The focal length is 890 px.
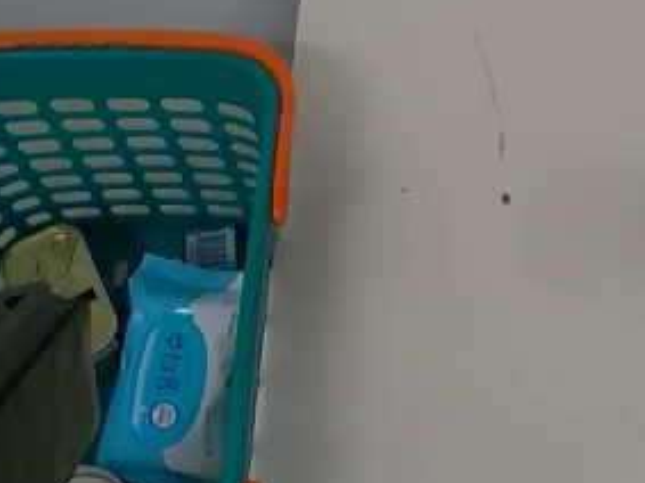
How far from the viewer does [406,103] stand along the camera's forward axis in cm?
52.6

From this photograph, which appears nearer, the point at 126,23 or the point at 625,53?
the point at 625,53

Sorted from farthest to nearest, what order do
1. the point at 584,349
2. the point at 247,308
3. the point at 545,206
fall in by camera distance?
the point at 545,206 > the point at 584,349 > the point at 247,308

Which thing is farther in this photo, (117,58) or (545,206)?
(117,58)

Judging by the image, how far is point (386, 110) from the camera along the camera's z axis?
1.725 ft

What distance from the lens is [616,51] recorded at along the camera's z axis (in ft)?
1.712

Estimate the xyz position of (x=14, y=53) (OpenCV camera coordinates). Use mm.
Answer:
(-169, -105, 529)

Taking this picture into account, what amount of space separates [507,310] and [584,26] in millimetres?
196

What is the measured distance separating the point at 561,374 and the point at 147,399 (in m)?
0.253

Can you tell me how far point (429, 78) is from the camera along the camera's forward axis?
1.743 feet

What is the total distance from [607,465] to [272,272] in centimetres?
20.2

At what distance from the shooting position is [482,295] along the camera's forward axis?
46.7cm

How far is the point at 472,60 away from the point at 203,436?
27.7 centimetres

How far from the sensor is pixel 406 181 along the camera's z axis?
0.503 m

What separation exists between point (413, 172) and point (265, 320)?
0.119 m

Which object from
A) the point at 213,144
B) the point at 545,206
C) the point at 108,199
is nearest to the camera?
the point at 545,206

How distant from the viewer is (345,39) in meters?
0.552

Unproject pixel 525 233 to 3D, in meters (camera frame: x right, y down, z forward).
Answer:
(0.111, -0.004, 0.478)

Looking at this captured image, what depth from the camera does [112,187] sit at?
63.1 cm

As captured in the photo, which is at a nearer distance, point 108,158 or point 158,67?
point 158,67

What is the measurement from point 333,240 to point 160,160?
0.163 metres

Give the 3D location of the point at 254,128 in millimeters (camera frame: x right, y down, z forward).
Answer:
(-39, -68, 547)

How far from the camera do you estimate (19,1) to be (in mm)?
711
